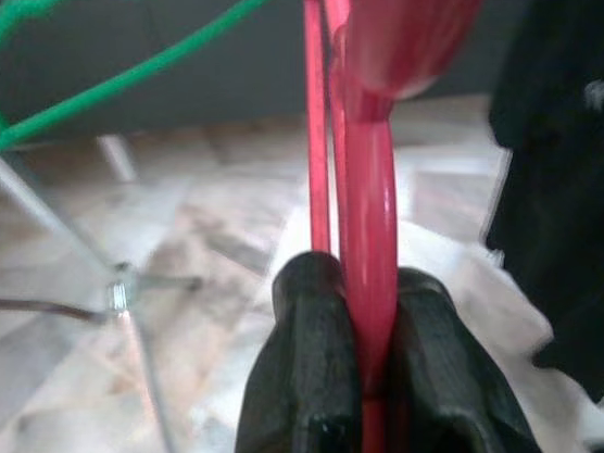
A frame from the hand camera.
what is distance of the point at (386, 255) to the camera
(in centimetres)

6.9

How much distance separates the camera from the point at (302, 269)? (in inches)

3.1

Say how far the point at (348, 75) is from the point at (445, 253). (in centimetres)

100.9

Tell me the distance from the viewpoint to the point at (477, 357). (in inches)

2.5

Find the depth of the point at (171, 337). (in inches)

36.9

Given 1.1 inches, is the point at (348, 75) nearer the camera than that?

No

